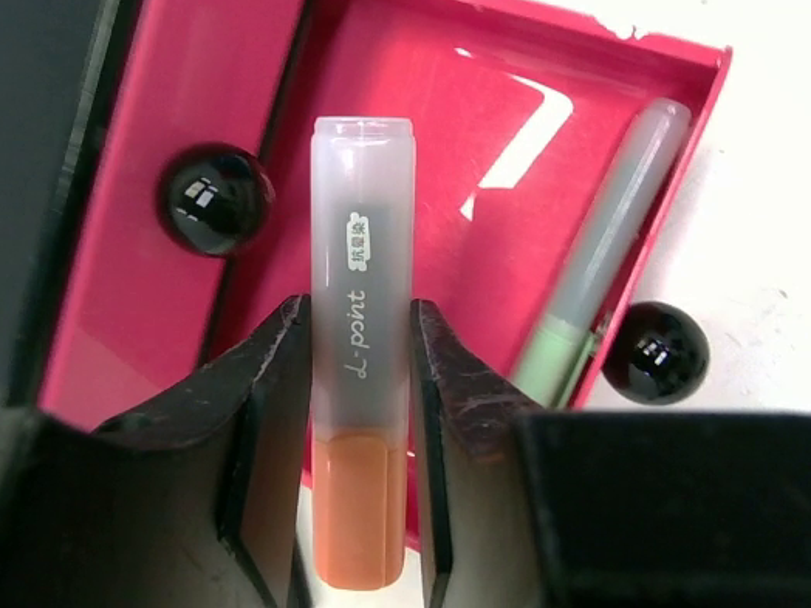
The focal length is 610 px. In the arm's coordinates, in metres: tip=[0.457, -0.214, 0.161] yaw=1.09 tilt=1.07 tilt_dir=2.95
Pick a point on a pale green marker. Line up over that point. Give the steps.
Pale green marker: at (556, 355)
Going straight down, the gripper lands at: (362, 313)
Offset right in the picture ≈ 0.033 m
Offset up in the picture ≈ -0.012 m
Picture right, in the arm's axes = (cos(yaw), sin(yaw)) = (cos(1.09), sin(1.09)) = (0.462, 0.887)
Picture up, in the arm's axes = (-sin(yaw), cos(yaw)) = (-0.887, 0.462)
Move = offset right · picture right + offset up · picture up = 0.033 · (0.462, 0.887) + (-0.012) · (-0.887, 0.462) = (0.026, 0.024) m
New position = tip + move = (0.457, -0.214) + (0.026, 0.024) = (0.483, -0.190) m
Length of the move = √(0.026² + 0.024²) = 0.035 m
Lined up before moving (within 0.02 m)? 0.035 ≥ 0.02, so no
